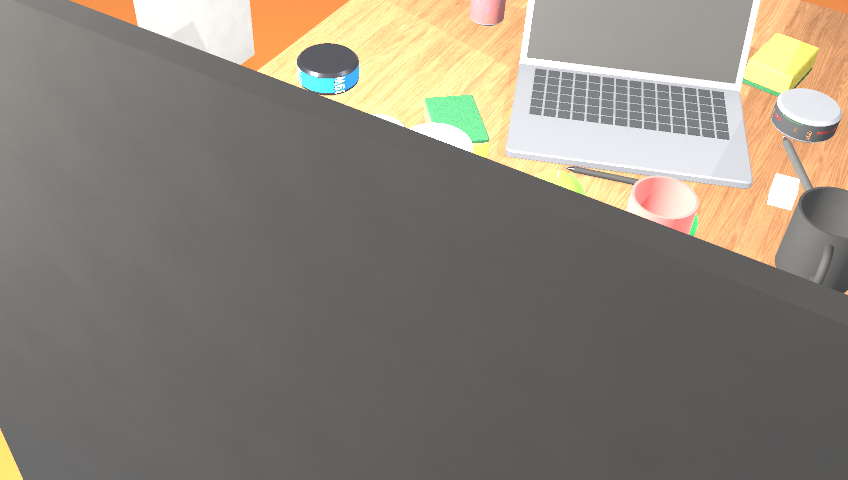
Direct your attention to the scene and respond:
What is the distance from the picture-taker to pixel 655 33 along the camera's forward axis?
1302 mm

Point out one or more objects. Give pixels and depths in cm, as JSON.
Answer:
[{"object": "can", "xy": [328, 69], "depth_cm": 126.5}, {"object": "mug", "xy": [815, 244], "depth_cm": 100.4}]

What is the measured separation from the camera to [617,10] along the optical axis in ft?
4.260

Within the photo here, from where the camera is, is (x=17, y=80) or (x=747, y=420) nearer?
(x=747, y=420)

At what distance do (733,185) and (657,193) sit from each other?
8.10 inches

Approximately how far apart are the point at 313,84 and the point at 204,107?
709 millimetres

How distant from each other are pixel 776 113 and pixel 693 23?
0.167 m

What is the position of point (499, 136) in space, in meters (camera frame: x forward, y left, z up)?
(1.231, -0.099, 0.136)

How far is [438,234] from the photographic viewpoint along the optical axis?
53.3 cm

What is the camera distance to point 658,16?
1.294 metres

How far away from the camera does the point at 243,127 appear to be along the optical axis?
1.850 feet

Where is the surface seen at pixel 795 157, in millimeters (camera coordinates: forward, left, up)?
(1208, -478, 106)

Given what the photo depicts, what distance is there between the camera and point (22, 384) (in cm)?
101.0

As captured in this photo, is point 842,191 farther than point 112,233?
Yes

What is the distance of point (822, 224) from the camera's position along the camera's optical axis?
1.080 m

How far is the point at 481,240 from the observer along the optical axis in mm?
518

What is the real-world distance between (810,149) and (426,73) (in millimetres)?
528

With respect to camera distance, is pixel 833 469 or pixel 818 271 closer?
pixel 833 469
